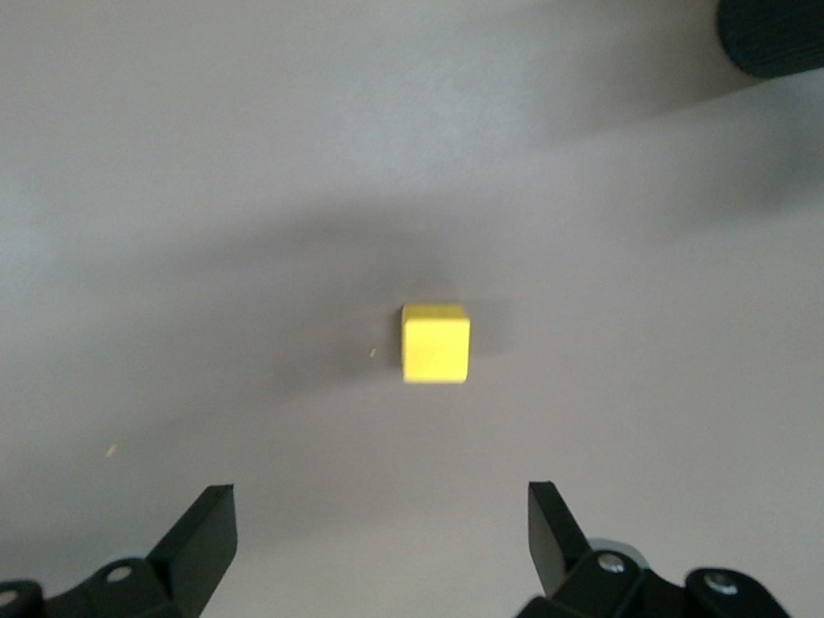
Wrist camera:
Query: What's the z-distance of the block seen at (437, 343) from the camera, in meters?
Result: 0.389
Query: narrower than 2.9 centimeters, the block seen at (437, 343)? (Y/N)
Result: N.
